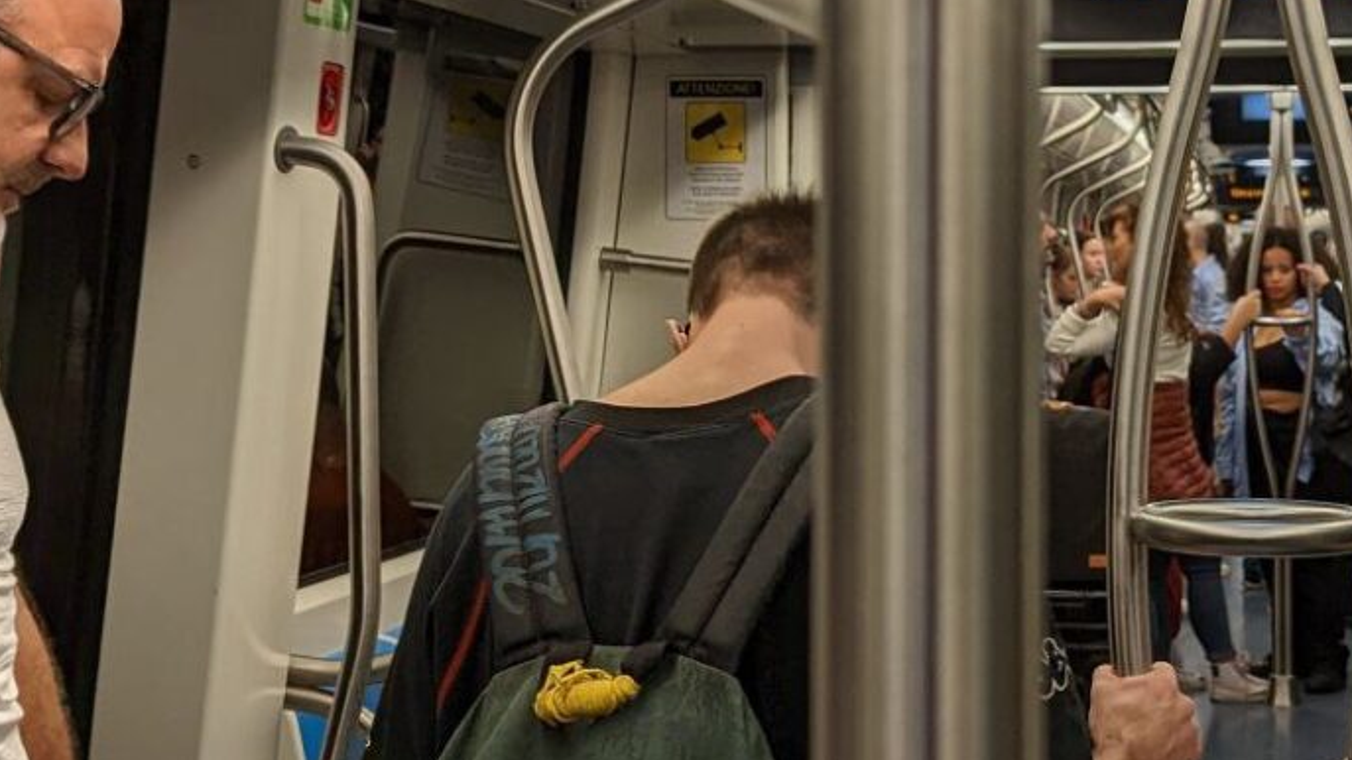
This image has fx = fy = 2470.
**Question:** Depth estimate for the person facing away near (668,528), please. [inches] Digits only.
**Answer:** 68.3

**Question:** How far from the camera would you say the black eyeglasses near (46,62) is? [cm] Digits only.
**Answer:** 158.5

